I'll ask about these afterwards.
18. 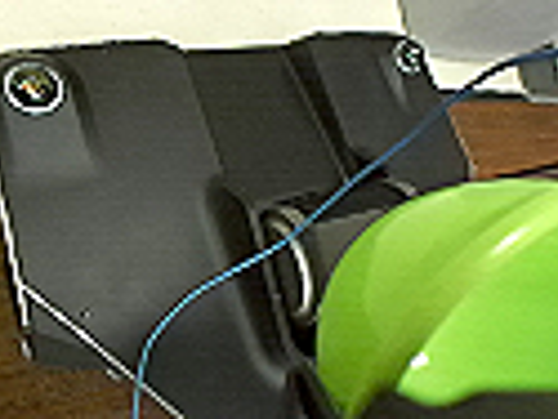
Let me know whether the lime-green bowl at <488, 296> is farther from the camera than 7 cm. yes
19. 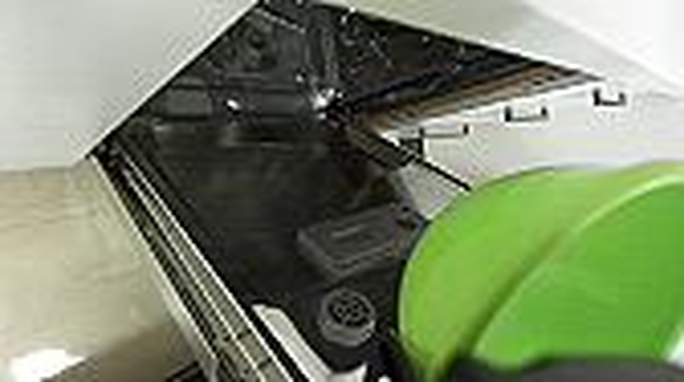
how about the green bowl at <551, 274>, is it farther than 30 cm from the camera no
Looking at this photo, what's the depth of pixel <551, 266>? 17.4 cm
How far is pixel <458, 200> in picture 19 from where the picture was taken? 15.2 cm
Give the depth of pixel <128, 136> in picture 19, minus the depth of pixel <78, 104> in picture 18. 16.7 cm
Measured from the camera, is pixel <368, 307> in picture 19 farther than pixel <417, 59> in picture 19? no
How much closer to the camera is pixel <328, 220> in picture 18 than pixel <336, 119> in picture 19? 63.3 cm
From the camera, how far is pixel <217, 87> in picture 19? 85.6 cm
